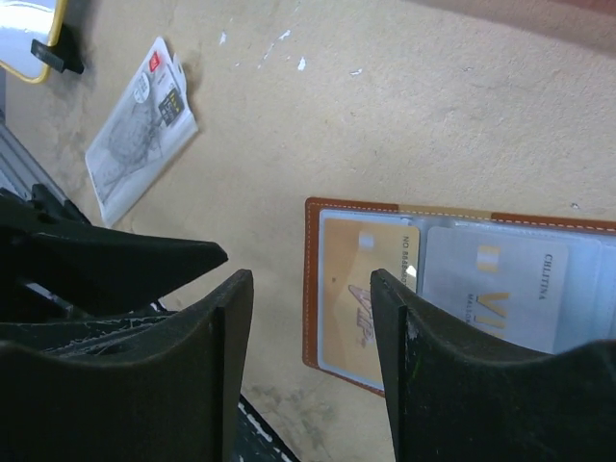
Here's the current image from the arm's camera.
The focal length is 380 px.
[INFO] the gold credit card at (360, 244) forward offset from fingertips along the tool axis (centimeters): 4.3
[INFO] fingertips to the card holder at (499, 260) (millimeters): 79
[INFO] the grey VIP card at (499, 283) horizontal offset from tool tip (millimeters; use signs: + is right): 79
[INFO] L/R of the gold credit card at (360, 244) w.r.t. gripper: right
